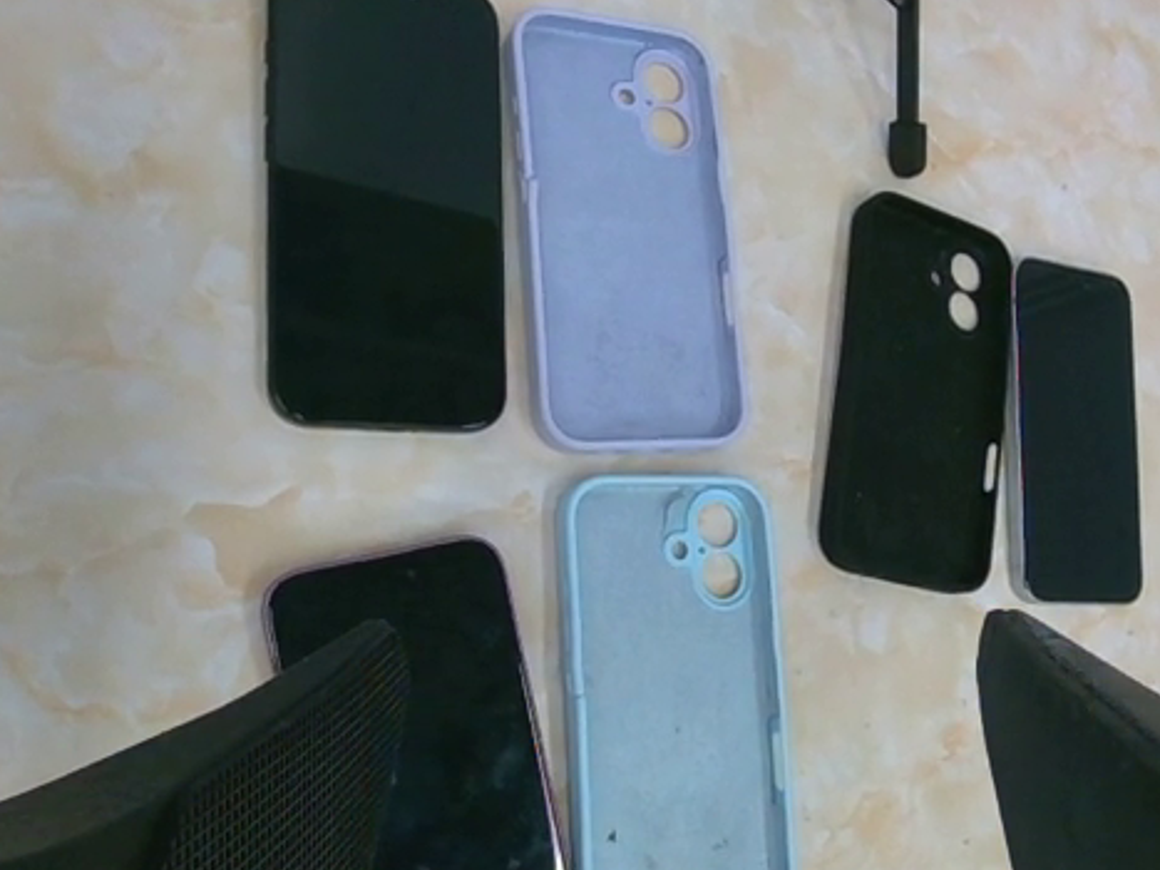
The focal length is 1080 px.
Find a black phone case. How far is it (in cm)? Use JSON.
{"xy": [922, 369], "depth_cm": 42.5}
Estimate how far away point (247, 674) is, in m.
0.300
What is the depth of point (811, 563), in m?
0.394
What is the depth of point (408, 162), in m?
0.335
